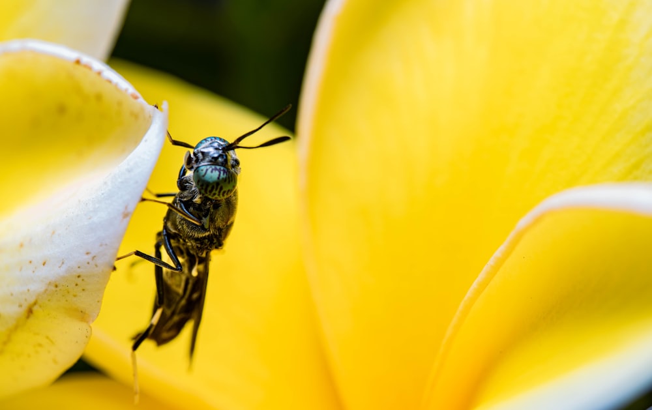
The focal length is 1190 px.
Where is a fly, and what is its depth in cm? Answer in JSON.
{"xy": [193, 236], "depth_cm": 7.1}
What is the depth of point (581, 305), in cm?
6.2
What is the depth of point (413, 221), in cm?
7.4
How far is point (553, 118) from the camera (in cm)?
7.0
